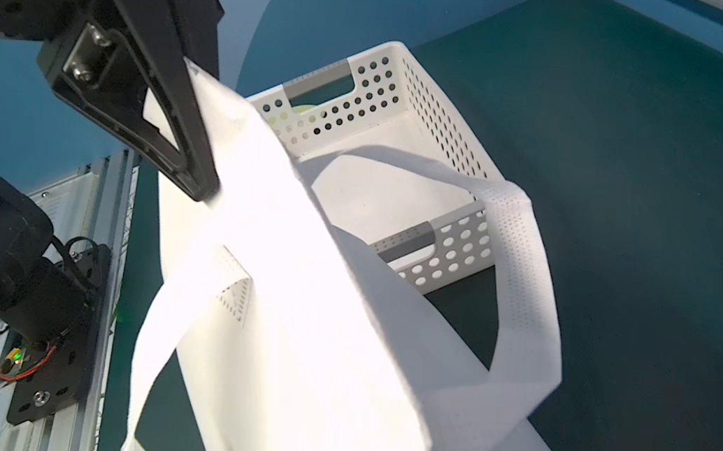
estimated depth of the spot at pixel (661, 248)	0.37 m
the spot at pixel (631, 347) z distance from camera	0.32 m
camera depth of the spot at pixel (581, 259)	0.39 m
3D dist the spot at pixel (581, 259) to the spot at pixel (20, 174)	0.78 m
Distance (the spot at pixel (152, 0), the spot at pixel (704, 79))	0.56 m
